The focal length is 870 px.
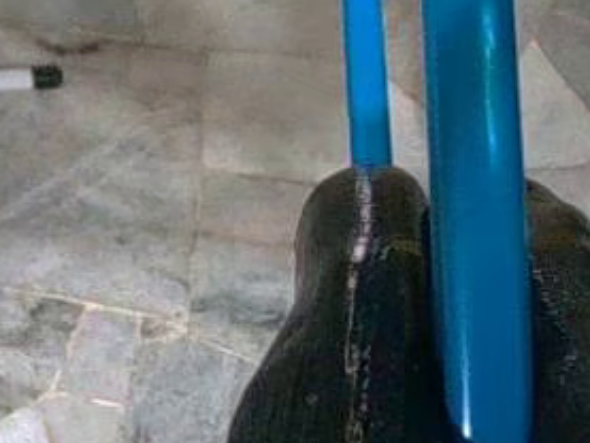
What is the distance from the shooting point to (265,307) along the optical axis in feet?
2.78

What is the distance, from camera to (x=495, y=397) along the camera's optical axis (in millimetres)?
61

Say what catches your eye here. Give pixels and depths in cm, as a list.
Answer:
- blue bar (469, 173): 6.4 cm

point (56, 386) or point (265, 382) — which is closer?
point (265, 382)

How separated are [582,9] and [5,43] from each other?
64.0 cm

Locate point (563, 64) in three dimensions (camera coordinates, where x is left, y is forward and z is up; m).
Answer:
(-0.287, 0.906, 0.167)

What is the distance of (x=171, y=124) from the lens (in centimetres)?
92.9

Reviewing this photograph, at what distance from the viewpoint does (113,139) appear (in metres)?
0.93

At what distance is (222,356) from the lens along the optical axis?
0.84 meters

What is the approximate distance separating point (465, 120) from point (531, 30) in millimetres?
921

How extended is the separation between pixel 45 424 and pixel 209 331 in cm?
16.5

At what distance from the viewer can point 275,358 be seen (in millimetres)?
69

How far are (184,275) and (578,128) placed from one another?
0.42 meters

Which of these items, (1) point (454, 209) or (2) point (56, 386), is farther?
(2) point (56, 386)

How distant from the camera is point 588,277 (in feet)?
0.22

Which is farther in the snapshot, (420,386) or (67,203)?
(67,203)

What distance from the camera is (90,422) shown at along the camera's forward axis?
0.83 meters

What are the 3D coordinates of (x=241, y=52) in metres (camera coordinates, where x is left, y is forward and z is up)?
(0.056, 0.951, 0.185)
